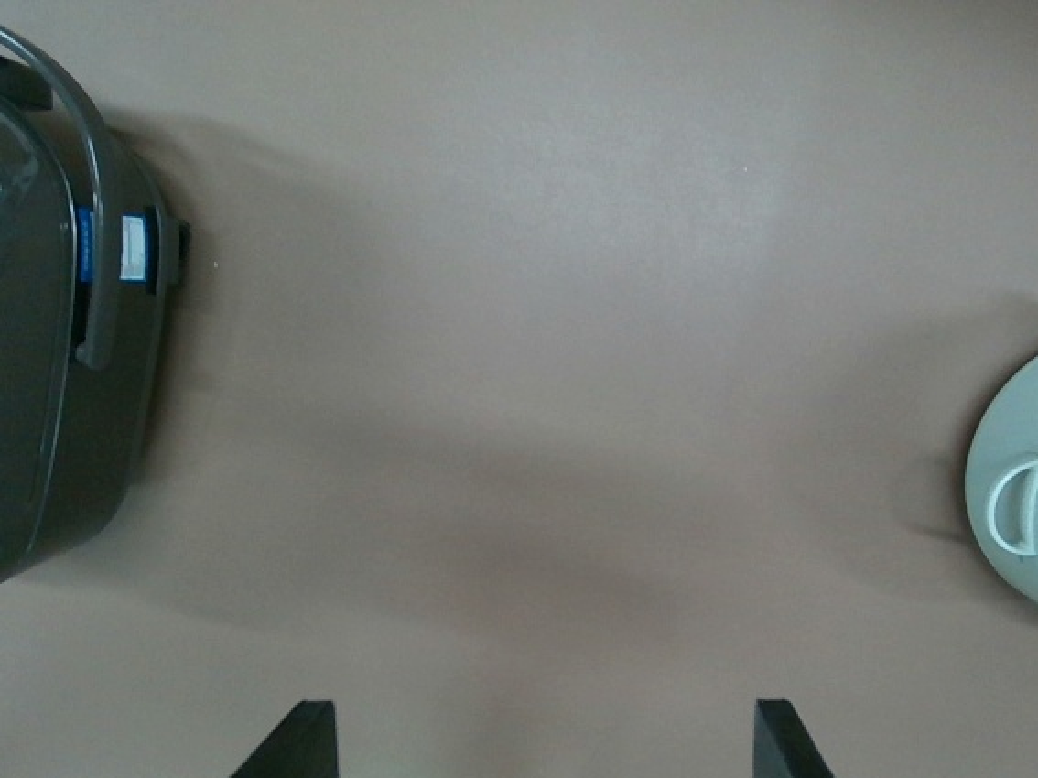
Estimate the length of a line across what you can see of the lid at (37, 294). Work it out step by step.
Real size ≈ 24.2 cm
Edges: (37, 132), (37, 513)
Apparent size = 513 - 132 = 381 px
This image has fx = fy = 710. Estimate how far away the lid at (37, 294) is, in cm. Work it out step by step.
Distance from the camera = focal length · real size / apparent size = 710 · 24.2 / 381 = 45.1 cm
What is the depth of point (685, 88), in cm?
55.1
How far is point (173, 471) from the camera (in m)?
0.618
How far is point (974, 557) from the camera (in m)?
0.631
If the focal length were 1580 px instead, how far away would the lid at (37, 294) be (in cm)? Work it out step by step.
Distance from the camera = focal length · real size / apparent size = 1580 · 24.2 / 381 = 100.4 cm
